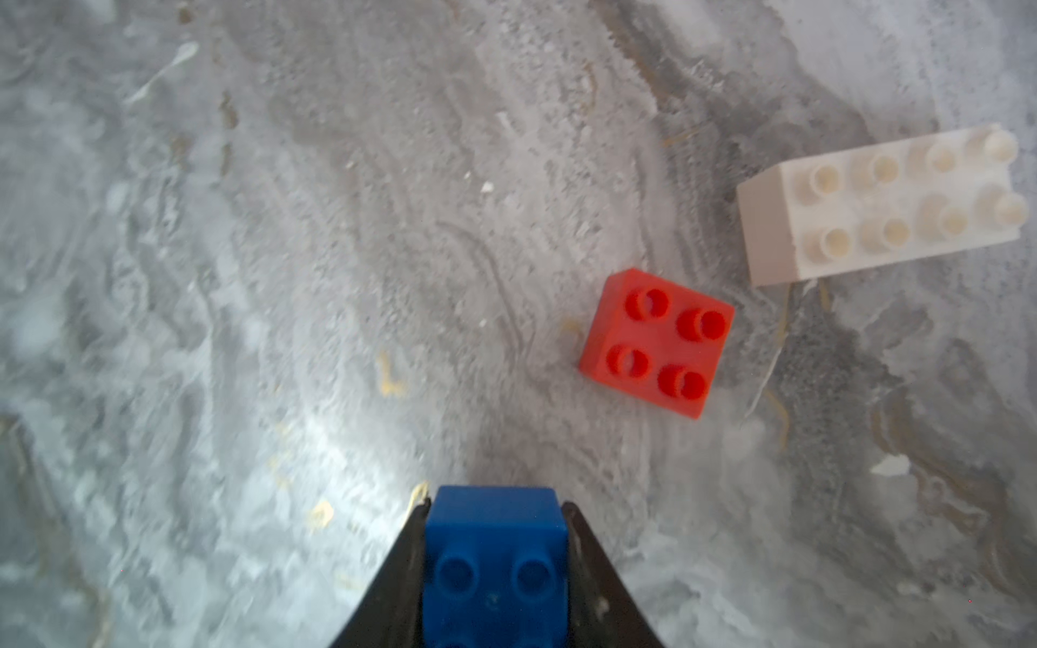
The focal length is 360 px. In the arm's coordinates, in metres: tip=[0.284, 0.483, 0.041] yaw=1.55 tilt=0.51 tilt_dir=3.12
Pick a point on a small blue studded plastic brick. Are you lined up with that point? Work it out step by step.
Small blue studded plastic brick: pixel (495, 567)
Where the gripper would land: (500, 526)
Offset right in the image ≈ -0.001 m
Offset up in the image ≈ 0.001 m
Image right, in the arm's axes = (cos(yaw), sin(yaw)) = (cos(1.55), sin(1.55)) = (0.021, 1.000)
Image up, in the arm's axes = (-sin(yaw), cos(yaw)) = (-1.000, 0.021)
Move = offset right × image right + offset up × image up = -0.001 × (0.021, 1.000) + 0.001 × (-1.000, 0.021) = (-0.001, -0.001) m
New position = tip + move = (0.284, 0.483) + (-0.001, -0.001) = (0.283, 0.482) m
Length of the move = √((-0.001)² + (-0.001)²) = 0.001 m
Lined up (within 0.02 m)? 0.001 < 0.02, so yes
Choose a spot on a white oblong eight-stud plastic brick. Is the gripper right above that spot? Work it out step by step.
White oblong eight-stud plastic brick: pixel (881, 202)
Where the gripper would land: (500, 526)
Offset right in the image ≈ 0.103 m
Offset up in the image ≈ 0.081 m
Image right, in the arm's axes = (cos(yaw), sin(yaw)) = (cos(1.55), sin(1.55)) = (0.021, 1.000)
Image up, in the arm's axes = (-sin(yaw), cos(yaw)) = (-1.000, 0.021)
Move = offset right × image right + offset up × image up = 0.103 × (0.021, 1.000) + 0.081 × (-1.000, 0.021) = (-0.079, 0.105) m
New position = tip + move = (0.284, 0.483) + (-0.079, 0.105) = (0.205, 0.588) m
Length of the move = √((-0.079)² + 0.105²) = 0.131 m
Lined up (within 0.02 m)? 0.131 ≥ 0.02, so no
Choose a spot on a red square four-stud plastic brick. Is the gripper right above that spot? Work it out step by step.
Red square four-stud plastic brick: pixel (655, 341)
Where the gripper would land: (500, 526)
Offset right in the image ≈ 0.043 m
Offset up in the image ≈ 0.046 m
Image right, in the arm's axes = (cos(yaw), sin(yaw)) = (cos(1.55), sin(1.55)) = (0.021, 1.000)
Image up, in the arm's axes = (-sin(yaw), cos(yaw)) = (-1.000, 0.021)
Move = offset right × image right + offset up × image up = 0.043 × (0.021, 1.000) + 0.046 × (-1.000, 0.021) = (-0.045, 0.044) m
New position = tip + move = (0.284, 0.483) + (-0.045, 0.044) = (0.239, 0.527) m
Length of the move = √((-0.045)² + 0.044²) = 0.063 m
Lined up (within 0.02 m)? 0.063 ≥ 0.02, so no
